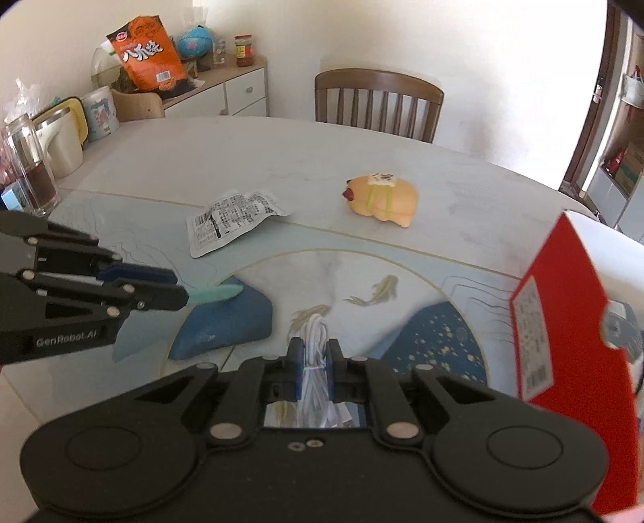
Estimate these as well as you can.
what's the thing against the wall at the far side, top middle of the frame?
a wooden chair

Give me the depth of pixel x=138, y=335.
21.3 centimetres

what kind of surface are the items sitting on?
They're on a pale, marble-look table with a printed design.

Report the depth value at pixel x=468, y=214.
32.8 centimetres

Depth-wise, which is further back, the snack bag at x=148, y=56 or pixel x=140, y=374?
the snack bag at x=148, y=56

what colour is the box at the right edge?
It's red on the outside.

